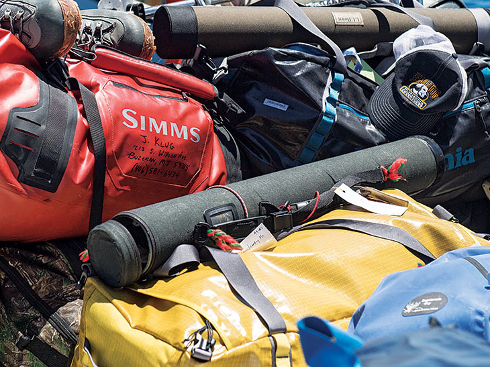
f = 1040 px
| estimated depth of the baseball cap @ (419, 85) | 1.99 m |
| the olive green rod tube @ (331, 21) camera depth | 2.16 m |
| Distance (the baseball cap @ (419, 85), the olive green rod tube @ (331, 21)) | 0.26 m |
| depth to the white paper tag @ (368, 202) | 1.75 m |
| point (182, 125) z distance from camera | 1.85 m |
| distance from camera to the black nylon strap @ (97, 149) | 1.72 m |
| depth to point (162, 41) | 2.04 m |
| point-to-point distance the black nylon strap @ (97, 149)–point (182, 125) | 0.19 m |
